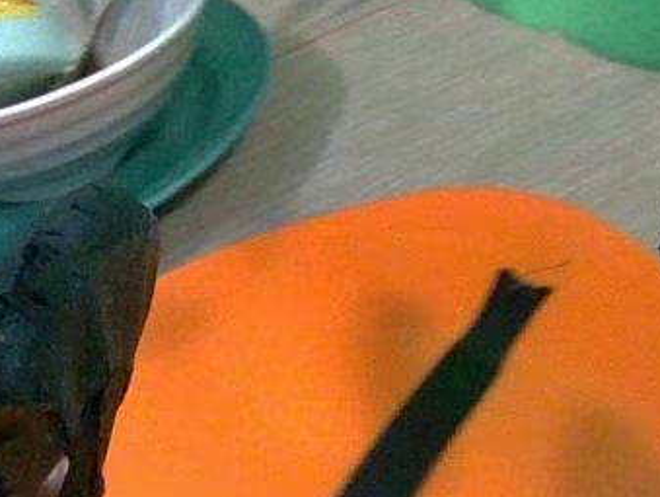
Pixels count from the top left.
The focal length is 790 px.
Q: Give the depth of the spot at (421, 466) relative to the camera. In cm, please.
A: Depth: 20.4 centimetres.
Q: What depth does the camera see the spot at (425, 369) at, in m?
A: Close to 0.223 metres.
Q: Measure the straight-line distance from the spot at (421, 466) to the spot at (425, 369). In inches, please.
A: roughly 1.1 inches
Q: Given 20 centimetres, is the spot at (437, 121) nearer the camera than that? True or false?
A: false
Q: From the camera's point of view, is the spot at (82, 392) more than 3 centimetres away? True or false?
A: true
